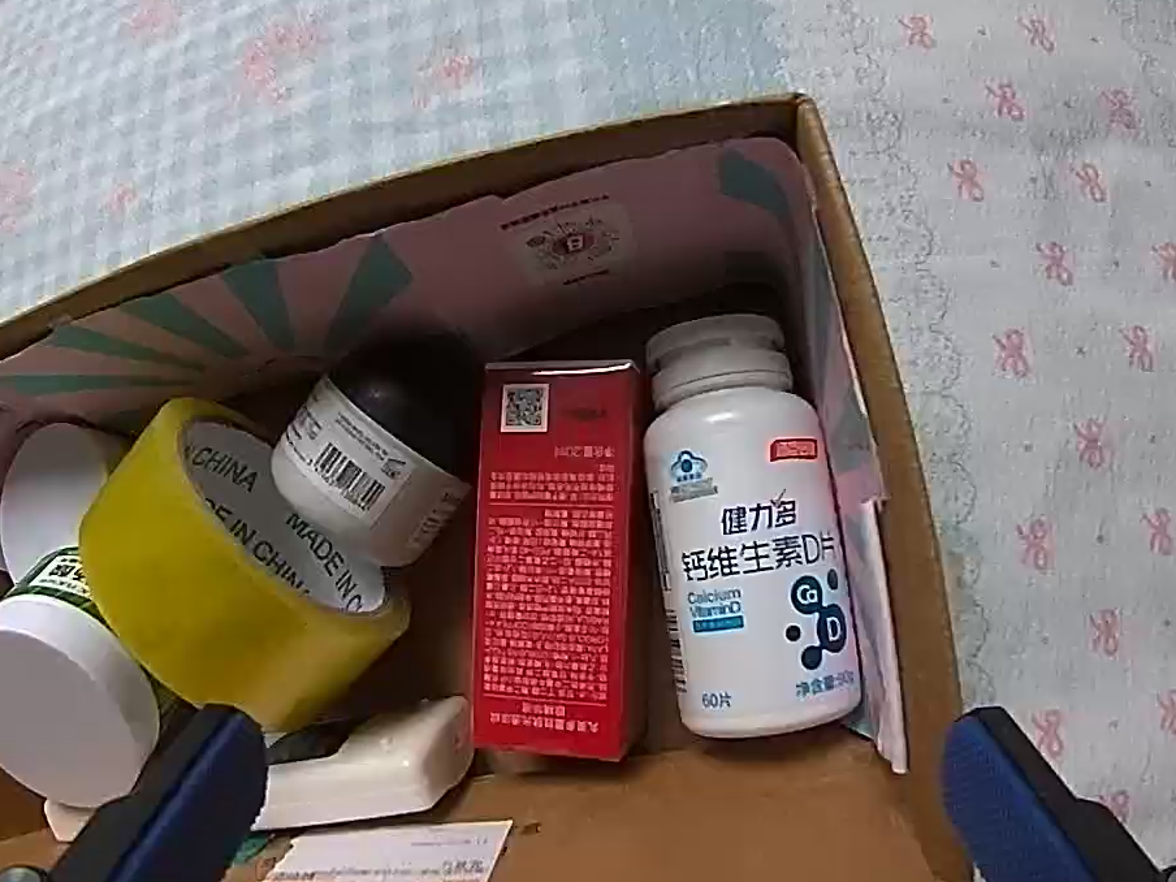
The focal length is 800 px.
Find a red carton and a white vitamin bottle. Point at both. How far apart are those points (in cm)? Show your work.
Red carton: pixel (558, 561), depth ≈ 19.5 cm
White vitamin bottle: pixel (748, 535), depth ≈ 17.7 cm
Gap across the image ≈ 4.4 cm
Depth gap = 19.5 - 17.7 = 1.8 cm
Total distance = √(gap across the image² + depth gap²) = √(4.4² + 1.8²) = 4.8 cm
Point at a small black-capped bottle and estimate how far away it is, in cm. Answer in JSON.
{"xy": [372, 455], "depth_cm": 19.7}
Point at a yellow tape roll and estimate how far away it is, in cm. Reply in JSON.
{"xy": [210, 588], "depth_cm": 17.0}
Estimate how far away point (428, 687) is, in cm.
23.2
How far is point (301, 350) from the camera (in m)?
0.209
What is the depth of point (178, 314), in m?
0.177
